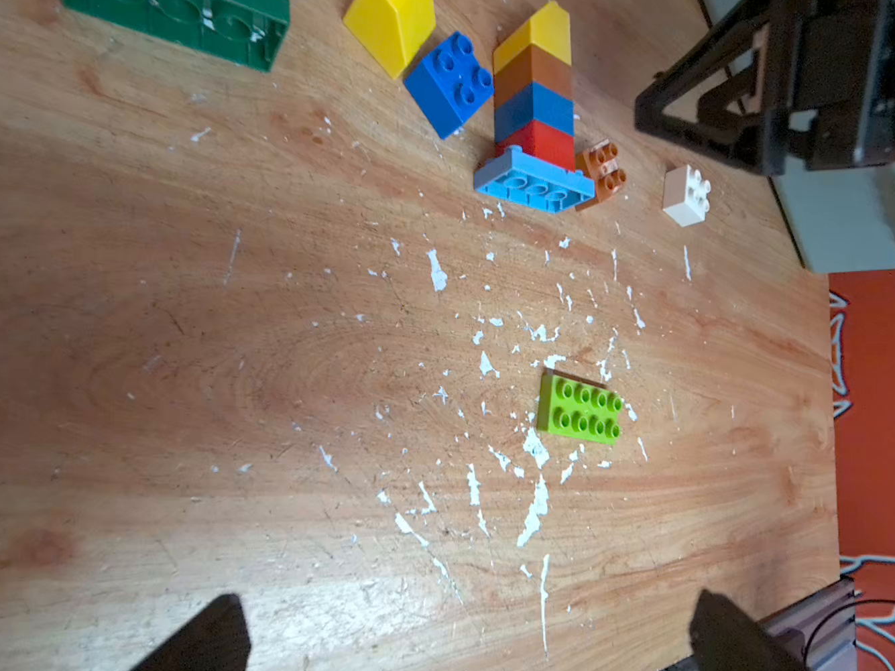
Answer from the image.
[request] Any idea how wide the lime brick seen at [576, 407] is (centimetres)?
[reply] Roughly 3.1 cm
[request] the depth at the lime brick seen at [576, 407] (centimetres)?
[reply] Roughly 27.1 cm
